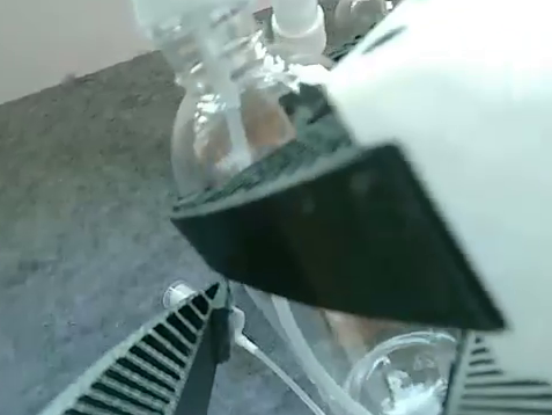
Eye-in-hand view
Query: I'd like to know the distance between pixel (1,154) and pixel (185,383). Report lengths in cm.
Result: About 35.8 cm, straight-line.
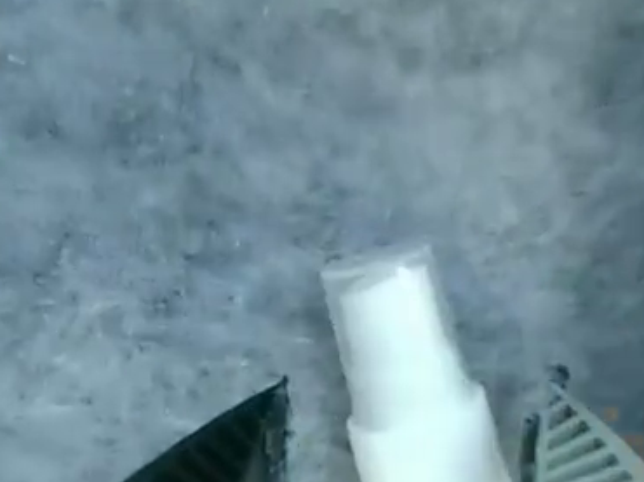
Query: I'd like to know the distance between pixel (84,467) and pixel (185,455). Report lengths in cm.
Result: About 3.0 cm, straight-line.
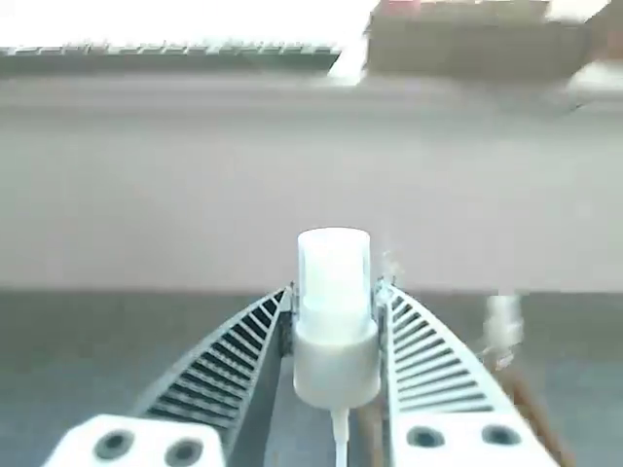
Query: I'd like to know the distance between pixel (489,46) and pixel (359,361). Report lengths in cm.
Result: About 33.4 cm, straight-line.
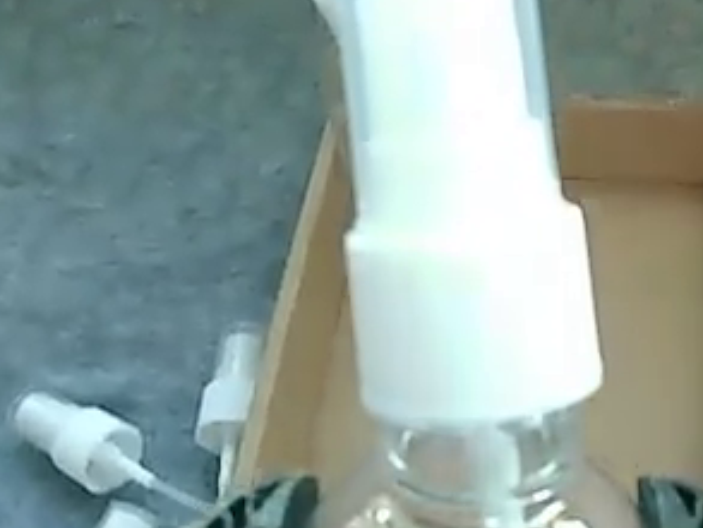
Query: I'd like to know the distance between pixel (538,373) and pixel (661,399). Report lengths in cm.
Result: About 26.2 cm, straight-line.
